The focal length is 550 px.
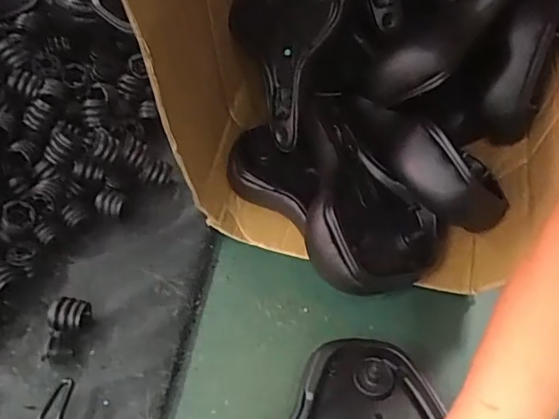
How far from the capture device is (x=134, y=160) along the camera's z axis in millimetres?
716

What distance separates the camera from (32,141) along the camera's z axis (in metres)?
0.69

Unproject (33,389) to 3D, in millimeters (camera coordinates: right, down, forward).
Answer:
(-262, 192, 581)

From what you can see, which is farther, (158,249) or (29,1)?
(29,1)

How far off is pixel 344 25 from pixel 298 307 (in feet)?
1.26

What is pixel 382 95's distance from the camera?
69.0 cm

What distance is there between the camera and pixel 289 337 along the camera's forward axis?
65.5cm

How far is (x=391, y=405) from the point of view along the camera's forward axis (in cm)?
55.0

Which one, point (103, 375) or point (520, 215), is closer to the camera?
point (103, 375)

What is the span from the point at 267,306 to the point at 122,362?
18.1 centimetres

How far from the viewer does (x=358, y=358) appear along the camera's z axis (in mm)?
572

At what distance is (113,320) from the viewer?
0.64 meters

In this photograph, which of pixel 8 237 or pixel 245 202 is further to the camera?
pixel 245 202

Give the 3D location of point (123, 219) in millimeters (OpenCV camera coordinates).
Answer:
(-206, 14, 717)

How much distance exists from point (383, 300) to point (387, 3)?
423 mm

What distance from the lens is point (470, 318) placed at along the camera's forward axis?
0.67 metres

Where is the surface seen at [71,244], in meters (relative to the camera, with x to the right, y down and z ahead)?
(-0.257, 0.044, 0.673)

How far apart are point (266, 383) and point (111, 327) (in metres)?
0.19

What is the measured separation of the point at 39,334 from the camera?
61.5cm

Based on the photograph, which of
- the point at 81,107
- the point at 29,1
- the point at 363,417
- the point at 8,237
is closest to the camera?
the point at 363,417

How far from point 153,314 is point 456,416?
364mm

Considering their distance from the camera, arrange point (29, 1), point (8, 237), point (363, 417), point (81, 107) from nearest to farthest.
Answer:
point (363, 417)
point (8, 237)
point (81, 107)
point (29, 1)

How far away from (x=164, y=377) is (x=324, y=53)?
48.9cm
